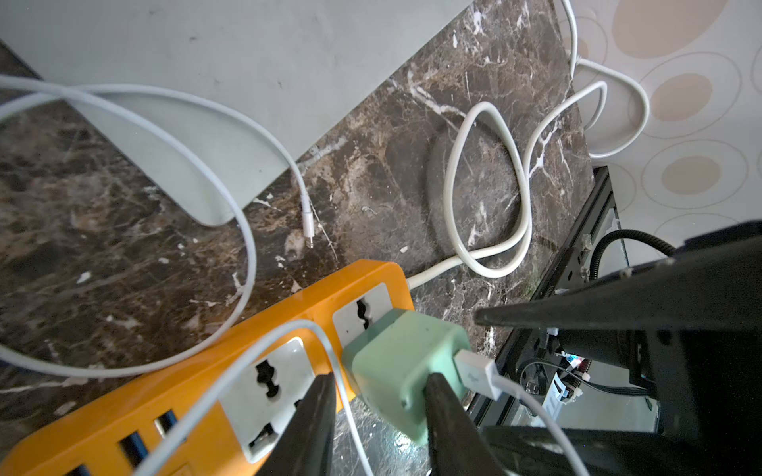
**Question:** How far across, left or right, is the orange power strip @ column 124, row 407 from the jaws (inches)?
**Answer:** Left 3.2 in.

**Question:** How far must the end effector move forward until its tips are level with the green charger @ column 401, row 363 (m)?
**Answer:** About 0.008 m.

